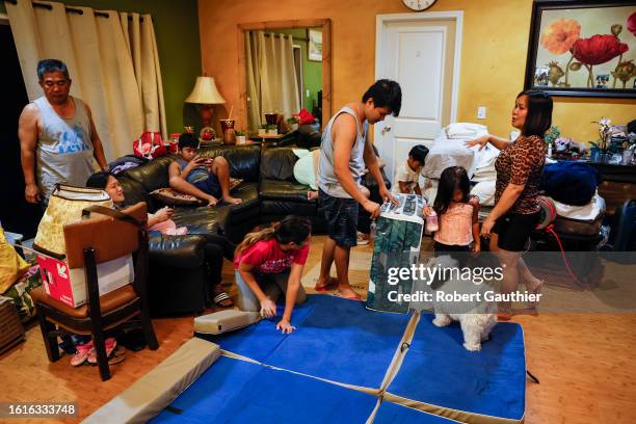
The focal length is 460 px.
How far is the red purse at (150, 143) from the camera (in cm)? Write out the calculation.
Edge pixels: (132, 145), (166, 145)
Actual span ~ 30.7 cm
Span in the image = 166 - 132 = 34 px
Depth = focal length * actual span / span in the image = 460 * 30.7 / 34 = 415.4 cm
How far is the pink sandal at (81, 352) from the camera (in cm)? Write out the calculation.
Edge pixels: (86, 342), (76, 366)
Actual span ~ 13.7 cm
Span in the image = sqrt((86 - 76)**2 + (366 - 342)**2) = 26 px
Depth = focal length * actual span / span in the image = 460 * 13.7 / 26 = 242.4 cm
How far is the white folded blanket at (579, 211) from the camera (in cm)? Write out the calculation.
Edge pixels: (557, 214), (605, 203)
Actual span ~ 35.1 cm
Span in the image = sqrt((605 - 557)**2 + (214 - 203)**2) = 49 px
Depth = focal length * actual span / span in the image = 460 * 35.1 / 49 = 329.5 cm
